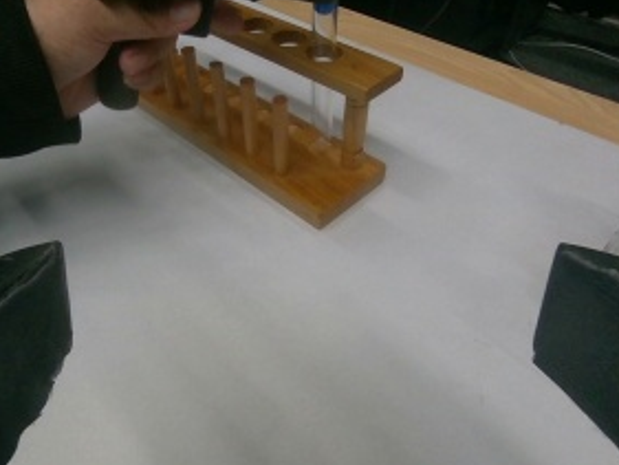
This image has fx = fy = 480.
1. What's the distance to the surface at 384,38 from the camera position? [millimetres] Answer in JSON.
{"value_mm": 544}
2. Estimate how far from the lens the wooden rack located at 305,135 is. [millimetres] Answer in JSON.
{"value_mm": 353}
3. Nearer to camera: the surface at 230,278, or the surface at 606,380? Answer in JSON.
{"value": "surface at 606,380"}
